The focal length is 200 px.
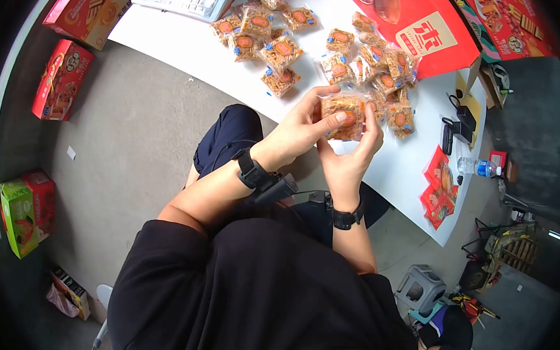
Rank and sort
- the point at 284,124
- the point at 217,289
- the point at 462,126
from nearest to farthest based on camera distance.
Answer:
the point at 217,289, the point at 284,124, the point at 462,126

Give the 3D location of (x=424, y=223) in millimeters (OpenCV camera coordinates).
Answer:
(534, 180, 579)

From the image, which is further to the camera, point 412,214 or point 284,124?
point 412,214

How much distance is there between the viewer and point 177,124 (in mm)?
811

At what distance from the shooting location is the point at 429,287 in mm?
1016

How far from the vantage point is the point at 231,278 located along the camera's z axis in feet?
0.549

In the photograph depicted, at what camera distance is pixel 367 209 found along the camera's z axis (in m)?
0.526

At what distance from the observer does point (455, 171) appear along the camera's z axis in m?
0.589

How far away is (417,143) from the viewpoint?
0.514m

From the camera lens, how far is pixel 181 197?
288 millimetres

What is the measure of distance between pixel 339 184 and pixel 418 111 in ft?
1.527

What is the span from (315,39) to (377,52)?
16.2 centimetres

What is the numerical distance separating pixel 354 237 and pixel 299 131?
0.706 feet

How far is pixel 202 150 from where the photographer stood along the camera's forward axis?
0.626 metres

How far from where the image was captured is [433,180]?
1.744ft

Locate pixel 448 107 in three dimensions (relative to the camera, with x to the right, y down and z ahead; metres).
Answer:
(0.652, -0.265, 0.531)

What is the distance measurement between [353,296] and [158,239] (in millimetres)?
238

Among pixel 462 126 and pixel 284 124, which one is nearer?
pixel 284 124

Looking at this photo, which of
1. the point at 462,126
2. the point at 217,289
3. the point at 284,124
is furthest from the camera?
the point at 462,126

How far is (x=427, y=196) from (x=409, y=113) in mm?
315

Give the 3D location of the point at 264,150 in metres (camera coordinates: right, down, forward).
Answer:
(-0.021, -0.033, 0.267)

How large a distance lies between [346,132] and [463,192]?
2.841 ft

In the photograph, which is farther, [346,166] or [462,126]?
[462,126]
